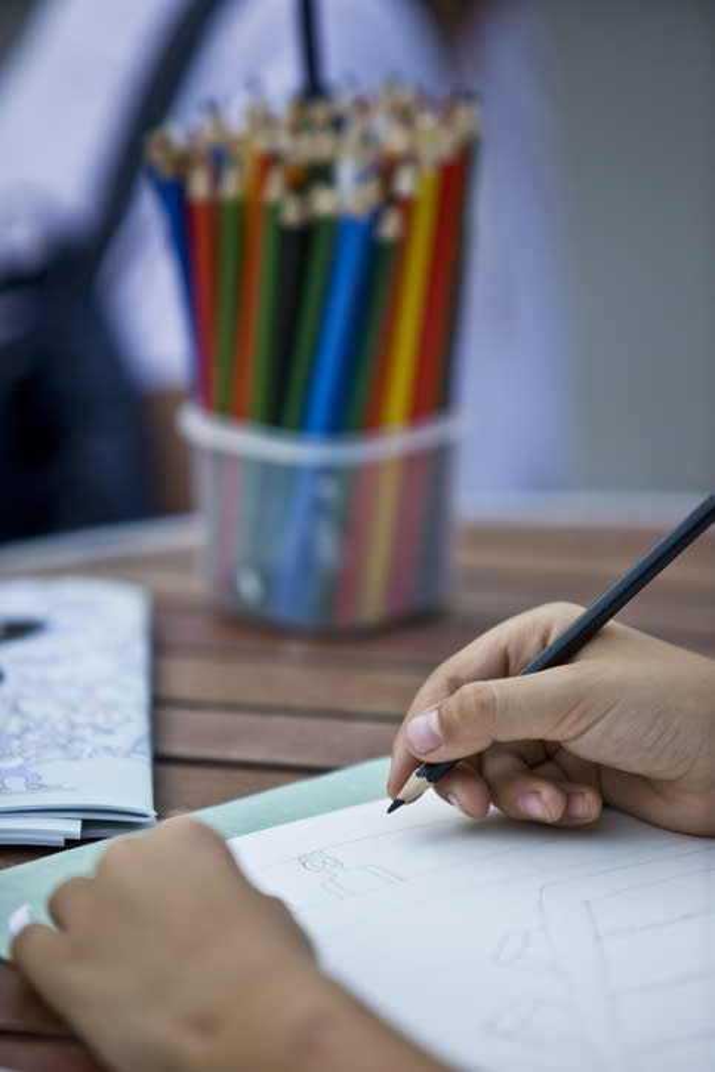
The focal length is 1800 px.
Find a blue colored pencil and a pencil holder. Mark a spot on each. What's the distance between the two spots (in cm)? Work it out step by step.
Blue colored pencil: pixel (324, 418), depth ≈ 66.1 cm
Pencil holder: pixel (323, 521), depth ≈ 66.9 cm
Gap across the image ≈ 3.8 cm
Depth gap = 66.9 − 66.1 = 0.8 cm
Straight-line distance = √(gap across the image² + depth gap²) = √(3.8² + 0.8²) = 3.9 cm
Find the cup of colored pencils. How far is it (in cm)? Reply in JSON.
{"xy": [324, 348], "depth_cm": 65.5}
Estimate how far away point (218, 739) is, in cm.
59.0
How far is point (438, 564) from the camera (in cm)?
70.1
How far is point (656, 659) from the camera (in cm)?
51.2
